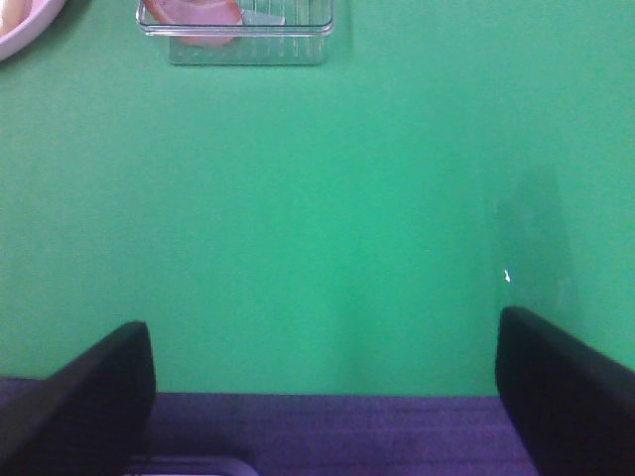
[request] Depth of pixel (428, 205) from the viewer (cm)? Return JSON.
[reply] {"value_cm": 34.7}
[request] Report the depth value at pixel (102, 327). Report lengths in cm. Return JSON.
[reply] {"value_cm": 32.3}
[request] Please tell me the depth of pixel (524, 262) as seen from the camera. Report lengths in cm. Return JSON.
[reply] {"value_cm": 33.7}
